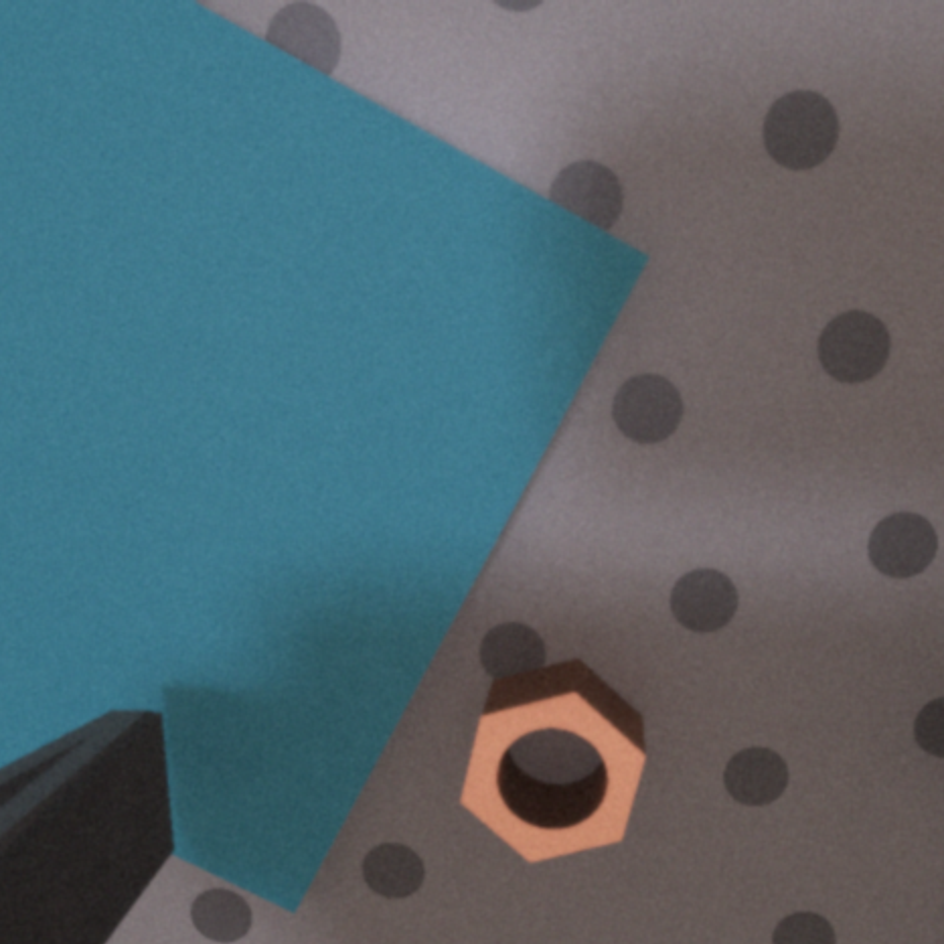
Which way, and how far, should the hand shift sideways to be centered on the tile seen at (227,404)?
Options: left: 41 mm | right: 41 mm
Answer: left: 41 mm
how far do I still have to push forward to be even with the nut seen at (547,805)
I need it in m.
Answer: 0.005 m
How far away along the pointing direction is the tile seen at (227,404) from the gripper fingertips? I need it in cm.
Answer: 0.8 cm
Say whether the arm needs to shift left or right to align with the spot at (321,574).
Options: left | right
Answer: left
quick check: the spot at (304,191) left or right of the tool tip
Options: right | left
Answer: left
